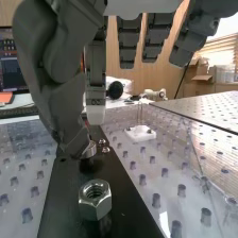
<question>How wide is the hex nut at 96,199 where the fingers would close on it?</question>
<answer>1.8 centimetres</answer>
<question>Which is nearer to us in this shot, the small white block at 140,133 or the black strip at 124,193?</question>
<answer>the black strip</answer>
